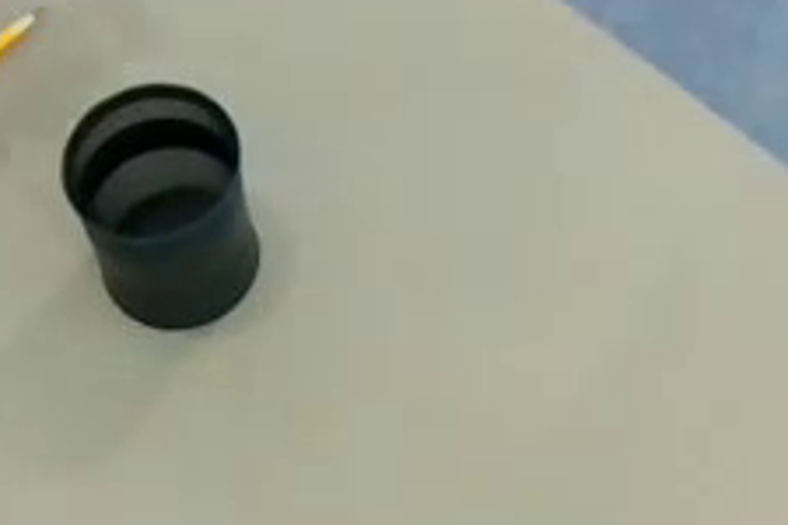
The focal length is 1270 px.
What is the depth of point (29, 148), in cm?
69.7
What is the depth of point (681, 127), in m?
0.66
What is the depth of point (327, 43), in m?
0.71
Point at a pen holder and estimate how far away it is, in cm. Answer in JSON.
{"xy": [152, 159], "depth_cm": 61.2}
